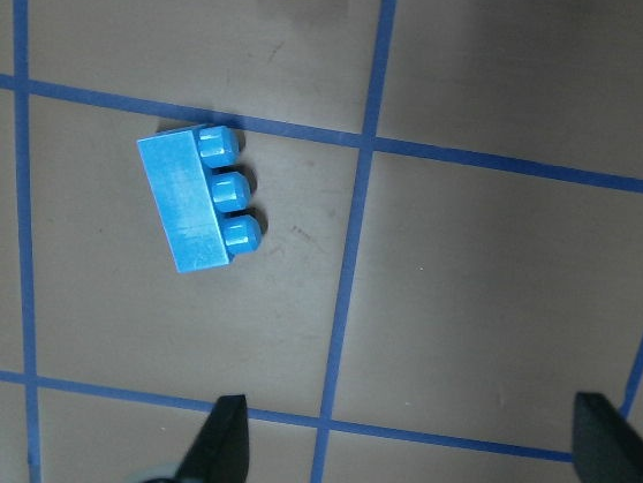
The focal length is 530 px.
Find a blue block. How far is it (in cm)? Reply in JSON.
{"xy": [202, 200], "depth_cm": 35.5}
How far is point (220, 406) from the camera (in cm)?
13.7
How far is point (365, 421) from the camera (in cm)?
44.4
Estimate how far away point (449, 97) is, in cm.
36.7
